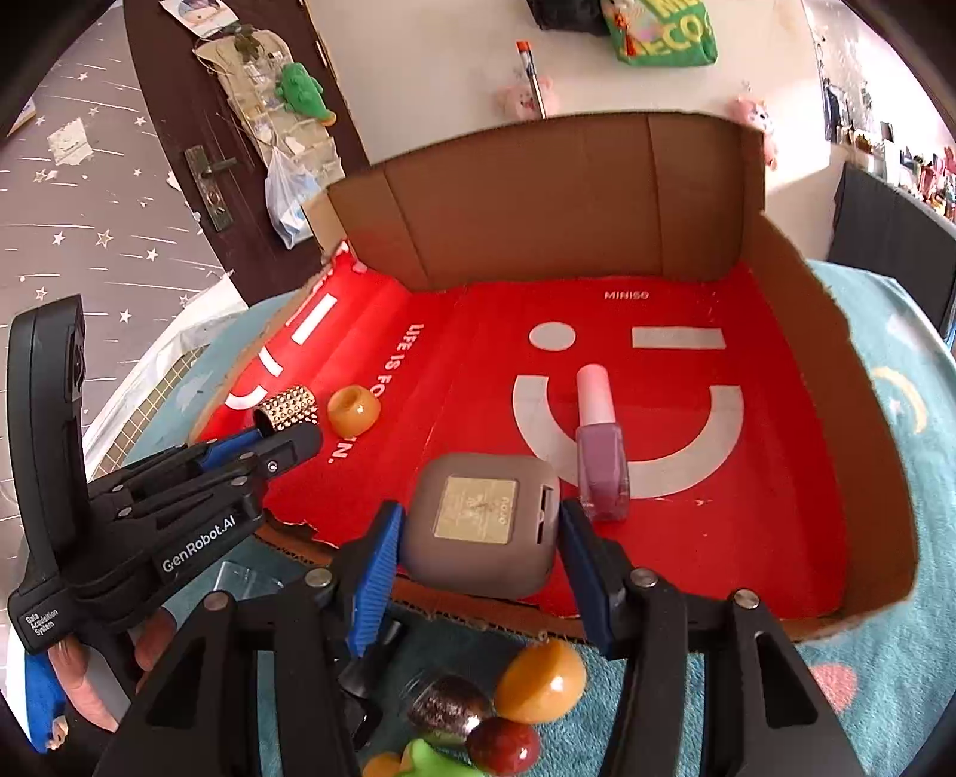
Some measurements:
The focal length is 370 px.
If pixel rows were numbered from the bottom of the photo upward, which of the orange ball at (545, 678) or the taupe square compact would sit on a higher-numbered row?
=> the taupe square compact
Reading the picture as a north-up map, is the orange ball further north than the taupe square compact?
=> no
